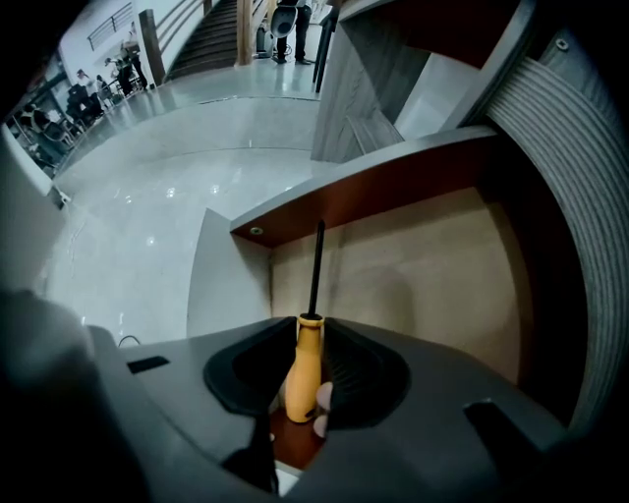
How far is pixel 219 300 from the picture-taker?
0.329ft

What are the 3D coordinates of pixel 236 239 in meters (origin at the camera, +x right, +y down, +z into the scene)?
(-0.073, -0.008, 0.131)

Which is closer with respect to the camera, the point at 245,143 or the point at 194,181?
the point at 194,181

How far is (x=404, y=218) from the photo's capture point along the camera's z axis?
106 mm

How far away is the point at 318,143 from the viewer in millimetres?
634

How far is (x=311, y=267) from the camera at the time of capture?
0.443 feet

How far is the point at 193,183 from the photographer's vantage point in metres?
0.57

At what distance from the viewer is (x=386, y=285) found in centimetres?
10.3

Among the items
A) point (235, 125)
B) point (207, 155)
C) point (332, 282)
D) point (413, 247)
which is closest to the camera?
point (413, 247)

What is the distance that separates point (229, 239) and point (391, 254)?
139 mm

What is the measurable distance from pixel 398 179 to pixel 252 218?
11.0 cm

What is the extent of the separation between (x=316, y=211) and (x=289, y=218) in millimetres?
23

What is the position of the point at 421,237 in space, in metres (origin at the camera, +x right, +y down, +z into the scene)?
(0.082, -0.008, 0.098)

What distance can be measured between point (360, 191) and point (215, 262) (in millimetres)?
121

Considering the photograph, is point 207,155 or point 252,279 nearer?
point 252,279

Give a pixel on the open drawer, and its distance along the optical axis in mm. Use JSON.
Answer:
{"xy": [404, 276], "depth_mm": 98}

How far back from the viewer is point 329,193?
3.63 inches

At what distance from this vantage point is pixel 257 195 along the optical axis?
0.59 metres
